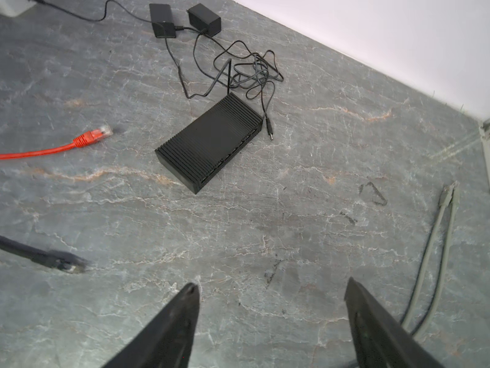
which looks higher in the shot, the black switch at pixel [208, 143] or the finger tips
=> In the shot, the black switch at pixel [208, 143] appears higher than the finger tips.
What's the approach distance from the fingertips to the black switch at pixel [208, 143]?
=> That'd be 8.0 inches.
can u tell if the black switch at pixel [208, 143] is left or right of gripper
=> I'd say left.
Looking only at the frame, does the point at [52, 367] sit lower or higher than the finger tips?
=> The point at [52, 367] is lower in the frame.
